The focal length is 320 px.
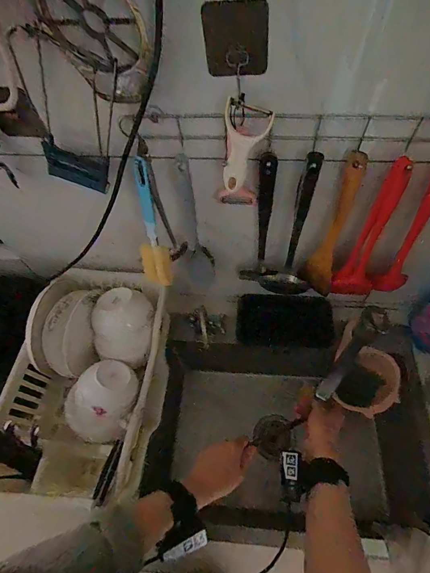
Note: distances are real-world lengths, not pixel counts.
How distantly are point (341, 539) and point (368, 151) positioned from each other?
1.663 ft

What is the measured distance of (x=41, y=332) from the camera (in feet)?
1.996

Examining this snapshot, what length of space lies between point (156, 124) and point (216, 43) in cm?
11.8

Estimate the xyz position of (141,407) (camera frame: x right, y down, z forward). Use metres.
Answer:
(-0.136, 0.226, 0.597)

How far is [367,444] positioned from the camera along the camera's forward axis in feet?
2.203

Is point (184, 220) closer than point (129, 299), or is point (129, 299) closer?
point (184, 220)

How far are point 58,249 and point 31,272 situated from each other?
0.082 meters

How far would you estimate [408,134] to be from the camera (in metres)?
0.389

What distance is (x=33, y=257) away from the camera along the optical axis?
2.547 feet

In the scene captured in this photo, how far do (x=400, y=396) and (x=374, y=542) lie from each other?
28.2 centimetres

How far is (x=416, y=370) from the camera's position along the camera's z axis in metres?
0.677

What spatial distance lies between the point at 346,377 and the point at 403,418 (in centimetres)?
14.0

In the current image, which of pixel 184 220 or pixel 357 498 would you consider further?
pixel 357 498

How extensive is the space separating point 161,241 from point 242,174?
7.57 inches

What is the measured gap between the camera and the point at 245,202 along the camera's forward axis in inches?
19.97

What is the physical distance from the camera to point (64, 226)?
72.8 cm

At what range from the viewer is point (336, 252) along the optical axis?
0.553 metres

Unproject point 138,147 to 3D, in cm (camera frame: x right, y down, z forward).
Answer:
(-10.1, -18.3, 42.9)

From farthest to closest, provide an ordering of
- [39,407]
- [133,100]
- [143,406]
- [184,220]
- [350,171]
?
[39,407] > [143,406] > [184,220] > [350,171] > [133,100]

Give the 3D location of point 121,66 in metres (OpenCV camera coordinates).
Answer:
(-0.102, -0.241, 0.358)

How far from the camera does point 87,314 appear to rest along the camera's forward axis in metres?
0.640

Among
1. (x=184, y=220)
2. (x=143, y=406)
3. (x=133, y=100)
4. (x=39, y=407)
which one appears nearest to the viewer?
(x=133, y=100)

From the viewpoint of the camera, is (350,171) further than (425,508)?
No
